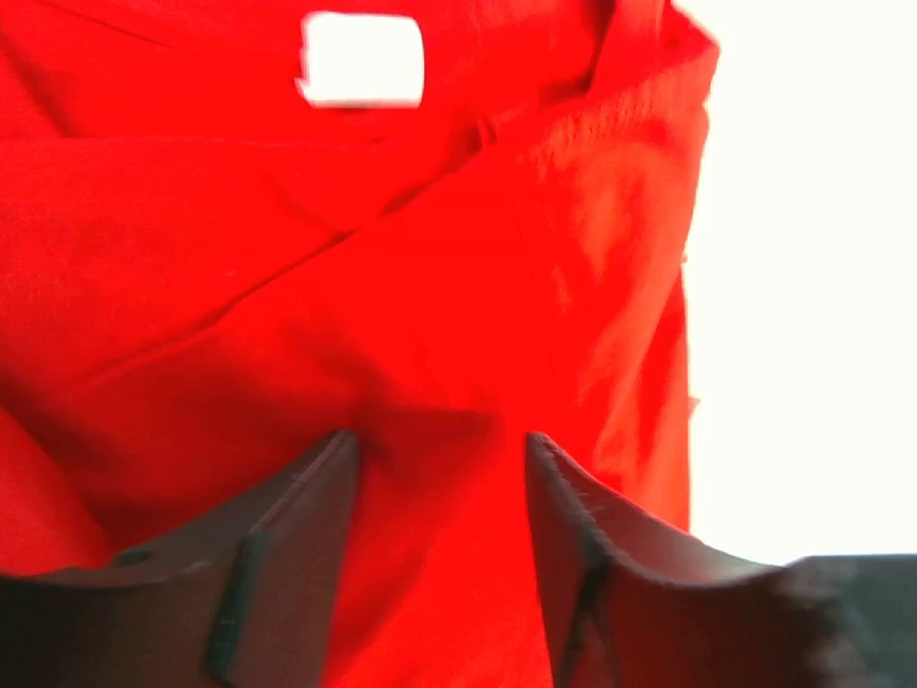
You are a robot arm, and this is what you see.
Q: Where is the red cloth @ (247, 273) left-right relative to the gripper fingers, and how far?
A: 4.0 cm left
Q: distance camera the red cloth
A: 12.2 cm
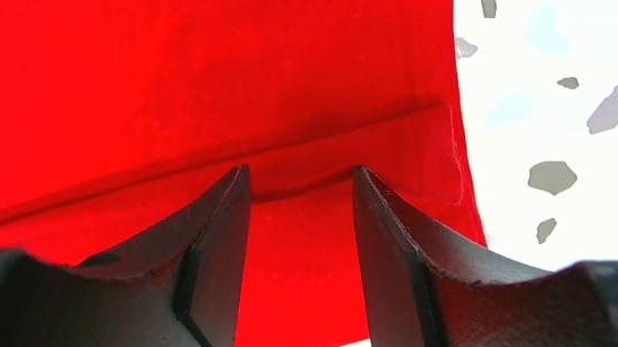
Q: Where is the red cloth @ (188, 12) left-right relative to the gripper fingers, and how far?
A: 4.0 cm left
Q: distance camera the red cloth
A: 15.7 cm
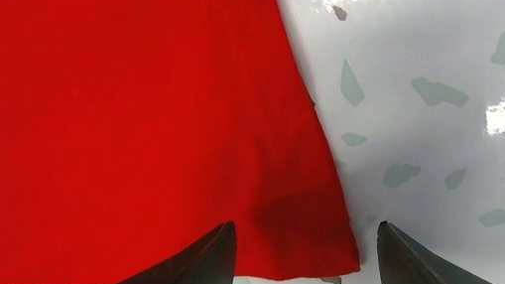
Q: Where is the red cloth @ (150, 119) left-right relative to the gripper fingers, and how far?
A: 6.3 cm left
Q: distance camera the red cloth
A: 15.7 cm
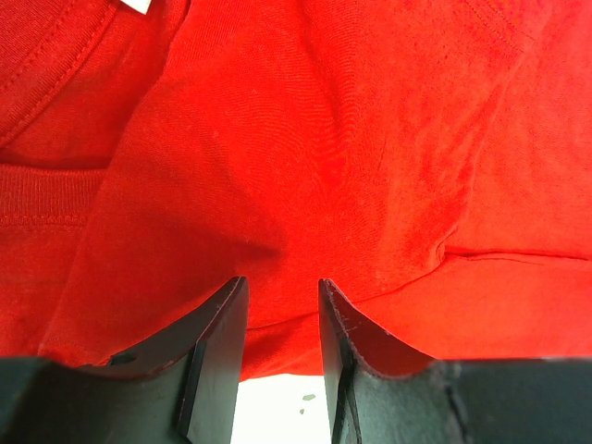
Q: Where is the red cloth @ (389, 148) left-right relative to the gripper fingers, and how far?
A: 5.1 cm right
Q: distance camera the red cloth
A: 17.3 cm
